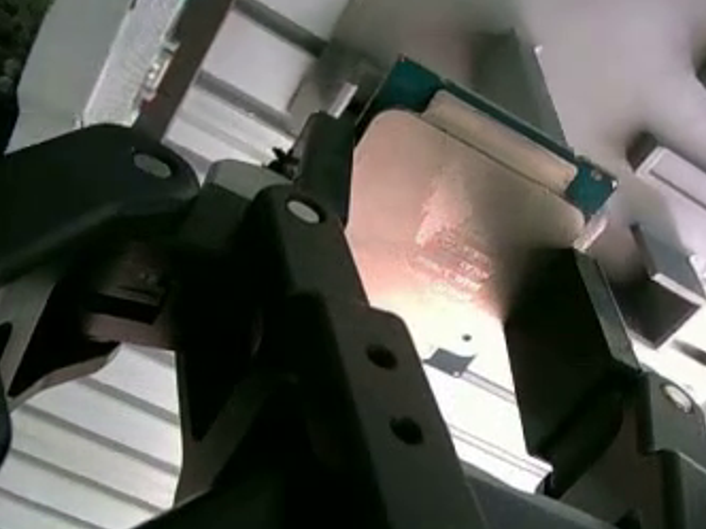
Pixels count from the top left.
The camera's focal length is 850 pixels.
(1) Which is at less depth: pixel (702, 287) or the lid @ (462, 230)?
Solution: The lid @ (462, 230) is closer to the camera.
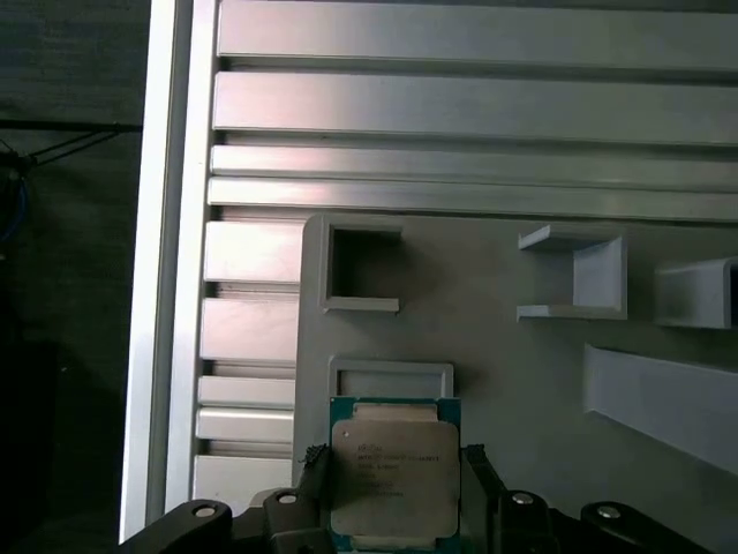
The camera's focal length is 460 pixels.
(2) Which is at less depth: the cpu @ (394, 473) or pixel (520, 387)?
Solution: The cpu @ (394, 473) is closer to the camera.
